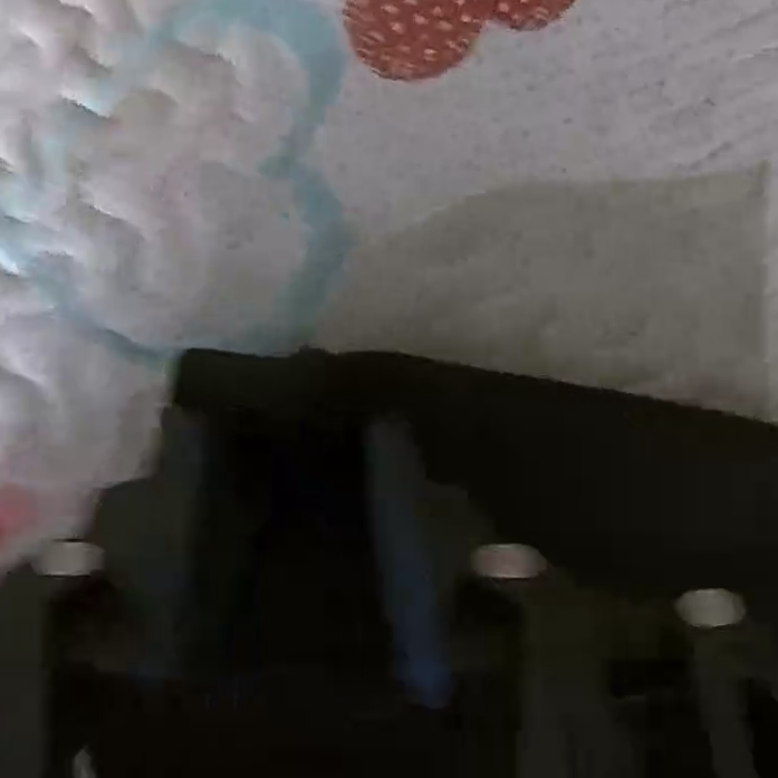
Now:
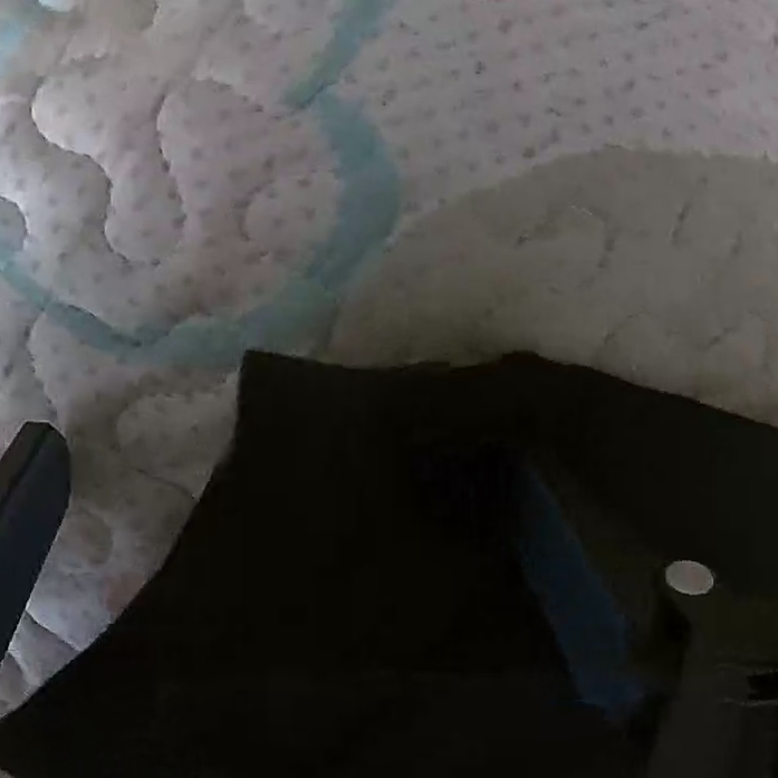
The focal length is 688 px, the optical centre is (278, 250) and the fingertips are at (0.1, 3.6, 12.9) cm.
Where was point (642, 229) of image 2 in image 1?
[551, 247]
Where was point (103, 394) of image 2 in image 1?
[135, 398]
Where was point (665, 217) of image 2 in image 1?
[571, 235]
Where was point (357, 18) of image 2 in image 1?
[312, 107]
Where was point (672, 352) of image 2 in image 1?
[592, 347]
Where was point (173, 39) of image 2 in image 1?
[182, 132]
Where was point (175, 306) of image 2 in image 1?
[188, 328]
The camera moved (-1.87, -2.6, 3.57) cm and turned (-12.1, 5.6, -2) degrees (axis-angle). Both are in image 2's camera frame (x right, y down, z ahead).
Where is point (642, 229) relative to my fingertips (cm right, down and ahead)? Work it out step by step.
Same point in image 1: (551, 247)
Lens distortion: too large to triangulate
Depth ≈ 11.1 cm
Right of the camera ≈ 6.5 cm
Down from the camera ≈ -0.4 cm
Offset = (right, down, depth) - fingertips = (6.5, -0.4, 11.1) - (0.1, 3.6, 12.9) = (6.4, -4.0, -1.8) cm
Is that point where the fingertips would close? no
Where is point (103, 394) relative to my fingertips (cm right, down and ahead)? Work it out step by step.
Same point in image 1: (135, 398)
Lens distortion: small
With the camera's turn undone = (135, 398) rotated by (12.1, -5.6, 2) degrees = (64, 246)
Parallax in y = 246 - 394 = -148 px
Pixels from centre = 246 - 250 = -4 px
Depth = (focal length * move down - pixels from centre * move ahead) / parallax = (688 * (-2.6) - (-4) * 3.57) / (-148) = (-1788.8 - (-14.28)) / (-148) = -1774.52 / (-148) = 12.0 cm
Right of the camera ≈ -3.2 cm
Down from the camera ≈ 2.6 cm
Offset = (right, down, depth) - fingertips = (-3.2, 2.6, 12.0) - (0.1, 3.6, 12.9) = (-3.3, -1.0, -0.9) cm
Is that point where the fingertips would close? maybe
